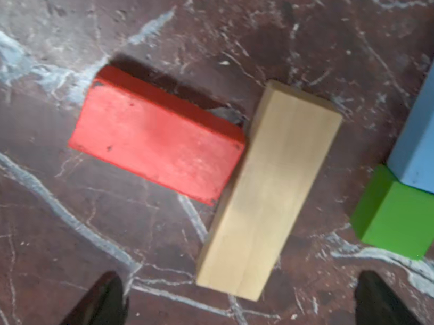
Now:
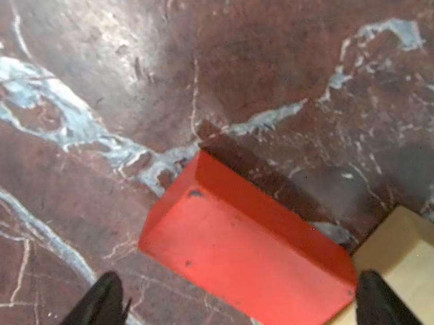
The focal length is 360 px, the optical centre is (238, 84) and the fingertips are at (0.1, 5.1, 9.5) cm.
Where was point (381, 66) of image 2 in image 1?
out of view
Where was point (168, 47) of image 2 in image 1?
out of view
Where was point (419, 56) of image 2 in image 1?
out of view
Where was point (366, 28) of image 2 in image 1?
out of view
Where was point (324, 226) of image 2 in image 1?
[220, 111]
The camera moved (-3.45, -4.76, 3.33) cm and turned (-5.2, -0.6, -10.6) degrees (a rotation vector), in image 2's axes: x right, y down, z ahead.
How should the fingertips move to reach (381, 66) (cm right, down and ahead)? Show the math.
Match in image 1: out of view, so can't triangulate
Estimated depth: about 9.6 cm
Right of the camera = (x - centre x) * depth / focal length = (381 - 238) * 9.6 / 360 = 3.8 cm
Down from the camera = (y - centre y) * depth / focal length = (66 - 84) * 9.6 / 360 = -0.5 cm
From the fingertips = (right, down, depth) - fingertips = (3.8, -0.5, 9.6) - (0.1, 5.1, 9.5) = (3.7, -5.6, 0.1) cm
Between the fingers? no
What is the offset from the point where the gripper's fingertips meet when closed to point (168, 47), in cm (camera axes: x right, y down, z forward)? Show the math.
Match in image 1: out of view, so can't triangulate
Estimated depth: about 9.5 cm
Right of the camera = (x - centre x) * depth / focal length = (168 - 238) * 9.5 / 360 = -1.8 cm
Down from the camera = (y - centre y) * depth / focal length = (47 - 84) * 9.5 / 360 = -1.0 cm
From the fingertips = (right, down, depth) - fingertips = (-1.8, -1.0, 9.5) - (0.1, 5.1, 9.5) = (-1.9, -6.1, 0.0) cm
Between the fingers? no
